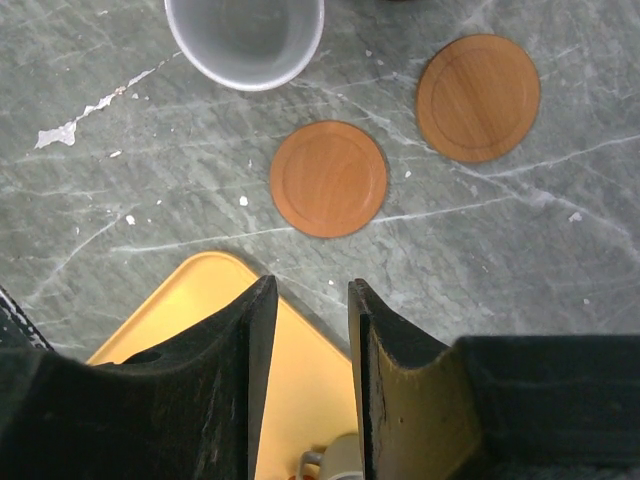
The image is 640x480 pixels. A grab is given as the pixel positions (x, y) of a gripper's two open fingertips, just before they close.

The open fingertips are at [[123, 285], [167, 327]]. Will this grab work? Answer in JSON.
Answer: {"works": true}

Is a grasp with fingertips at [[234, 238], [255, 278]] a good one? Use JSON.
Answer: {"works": false, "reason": "off_balance"}

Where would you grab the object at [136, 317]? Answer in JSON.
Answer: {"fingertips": [[146, 278], [170, 310]]}

